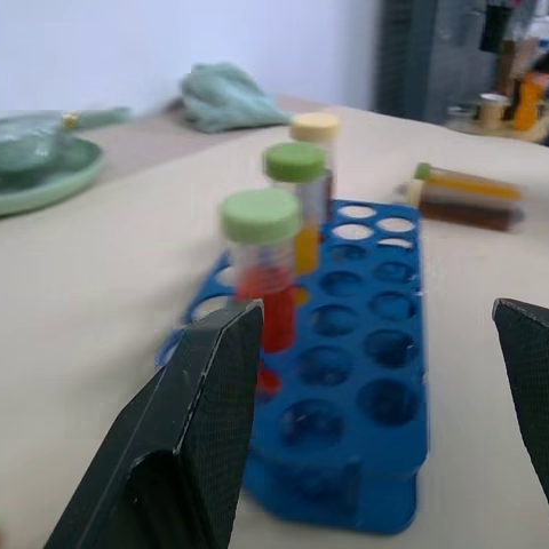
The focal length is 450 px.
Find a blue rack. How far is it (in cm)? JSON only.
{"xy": [339, 452], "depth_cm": 17.9}
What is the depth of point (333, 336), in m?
0.24
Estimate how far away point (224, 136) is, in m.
0.65
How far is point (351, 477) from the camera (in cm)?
17.9
